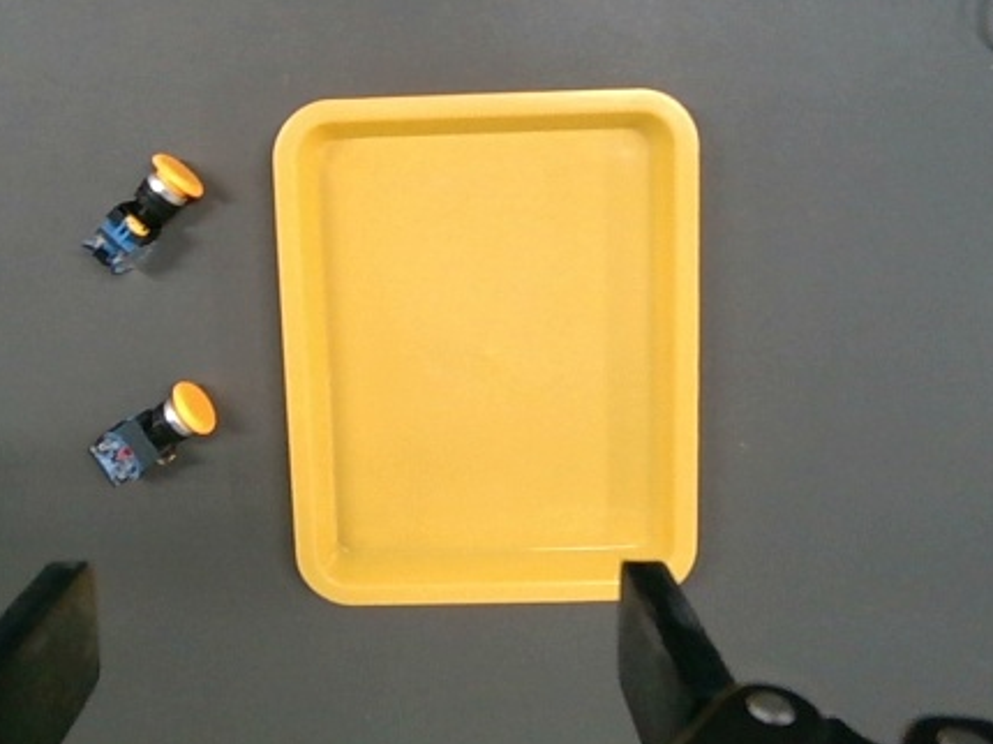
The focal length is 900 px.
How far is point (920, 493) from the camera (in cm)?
60.4
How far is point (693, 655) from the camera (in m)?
0.117
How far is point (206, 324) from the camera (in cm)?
61.0
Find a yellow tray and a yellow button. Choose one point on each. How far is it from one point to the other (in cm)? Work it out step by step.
Yellow tray: at (493, 280), depth ≈ 59.5 cm
Yellow button: at (190, 400), depth ≈ 59.6 cm
Gap in the image plane ≈ 21.7 cm
Depth gap = 59.6 − 59.5 = 0.1 cm
Total distance = √(gap in the image plane² + depth gap²) = √(21.7² + 0.1²) = 21.7 cm
